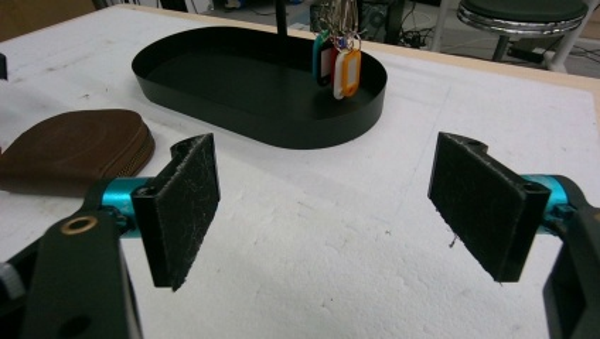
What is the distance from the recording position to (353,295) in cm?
17.1

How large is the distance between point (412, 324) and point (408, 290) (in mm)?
18

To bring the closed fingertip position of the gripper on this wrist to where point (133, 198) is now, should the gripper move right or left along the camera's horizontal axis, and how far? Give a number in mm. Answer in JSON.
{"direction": "left", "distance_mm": 47}

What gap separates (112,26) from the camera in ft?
1.769

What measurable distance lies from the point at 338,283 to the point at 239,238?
0.070m

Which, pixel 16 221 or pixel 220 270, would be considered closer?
pixel 220 270

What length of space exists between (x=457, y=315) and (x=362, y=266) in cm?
5.4

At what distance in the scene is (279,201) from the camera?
8.85 inches

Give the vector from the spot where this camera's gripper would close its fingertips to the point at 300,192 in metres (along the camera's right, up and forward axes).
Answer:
(-0.008, -0.011, 0.117)

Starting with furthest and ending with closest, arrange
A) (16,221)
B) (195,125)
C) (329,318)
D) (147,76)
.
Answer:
1. (147,76)
2. (195,125)
3. (16,221)
4. (329,318)

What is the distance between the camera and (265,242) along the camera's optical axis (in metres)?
0.200

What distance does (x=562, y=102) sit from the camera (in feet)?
0.967

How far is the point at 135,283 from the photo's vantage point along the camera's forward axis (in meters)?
0.184

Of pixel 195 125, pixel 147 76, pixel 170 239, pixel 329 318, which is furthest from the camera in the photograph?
pixel 147 76

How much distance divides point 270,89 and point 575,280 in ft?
1.025

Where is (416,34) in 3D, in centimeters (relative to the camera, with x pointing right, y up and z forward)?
(72.8, 83.9, 190.6)

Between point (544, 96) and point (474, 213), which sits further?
point (544, 96)

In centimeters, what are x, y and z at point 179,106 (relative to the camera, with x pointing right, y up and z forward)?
(-12.2, 6.3, 31.0)

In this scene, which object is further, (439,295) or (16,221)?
(16,221)

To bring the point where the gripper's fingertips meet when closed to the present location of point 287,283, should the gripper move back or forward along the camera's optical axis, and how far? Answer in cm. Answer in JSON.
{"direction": "forward", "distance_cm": 6.7}

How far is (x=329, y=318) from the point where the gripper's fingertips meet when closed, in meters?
0.090

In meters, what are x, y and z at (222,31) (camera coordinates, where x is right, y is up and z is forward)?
(-0.103, 0.185, 0.411)

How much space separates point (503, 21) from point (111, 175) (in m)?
0.998

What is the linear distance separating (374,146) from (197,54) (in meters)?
0.291

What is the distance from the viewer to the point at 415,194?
22.2 centimetres

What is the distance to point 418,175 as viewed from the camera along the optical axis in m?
0.235

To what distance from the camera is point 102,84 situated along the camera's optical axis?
0.376m
